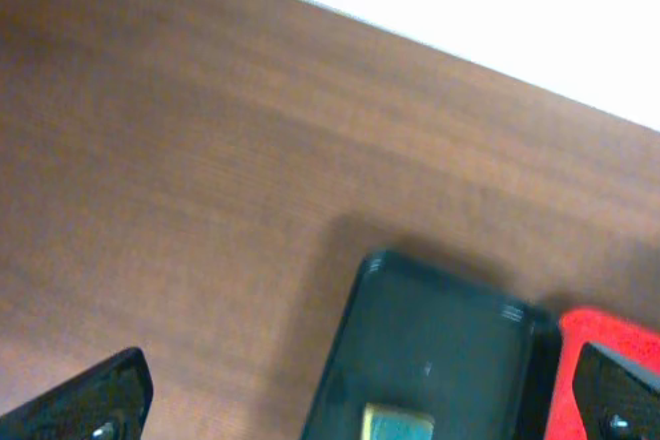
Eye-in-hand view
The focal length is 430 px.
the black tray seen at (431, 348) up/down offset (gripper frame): 21 centimeters down
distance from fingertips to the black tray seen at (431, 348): 31 centimeters
